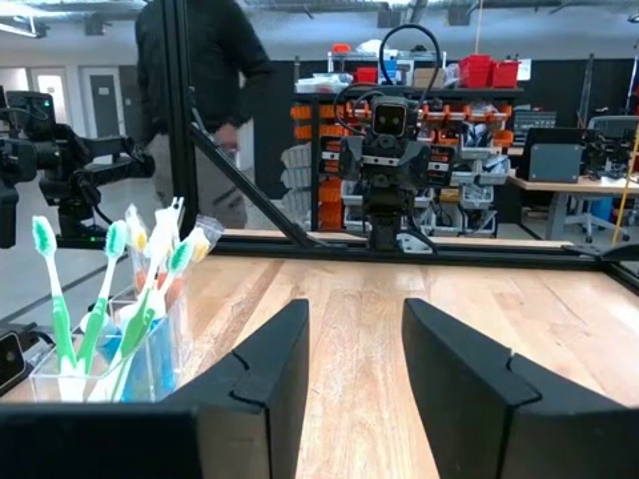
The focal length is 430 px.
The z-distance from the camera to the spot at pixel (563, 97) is 179.1 in.
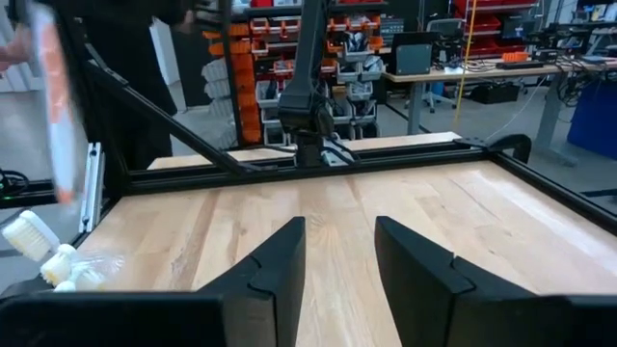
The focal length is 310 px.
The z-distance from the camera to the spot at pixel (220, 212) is 20.0 in.
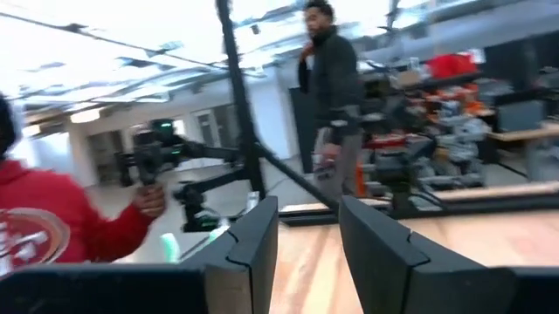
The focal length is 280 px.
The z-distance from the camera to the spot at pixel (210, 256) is 2.4 in.
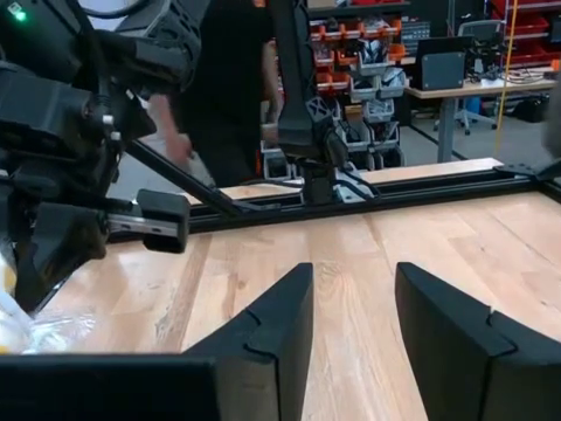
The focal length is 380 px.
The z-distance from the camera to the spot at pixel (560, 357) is 2.1 in.
